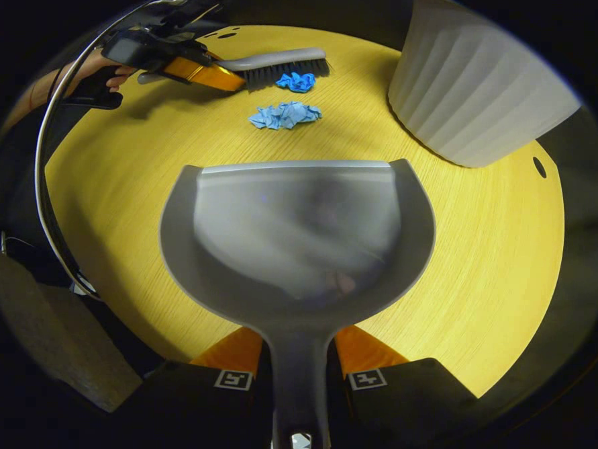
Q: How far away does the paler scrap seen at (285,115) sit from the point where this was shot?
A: 21.5 cm.
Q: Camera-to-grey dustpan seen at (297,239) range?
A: 17.4 cm.
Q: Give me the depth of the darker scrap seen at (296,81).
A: 23.4 cm.
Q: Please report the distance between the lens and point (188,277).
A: 13.1 cm.
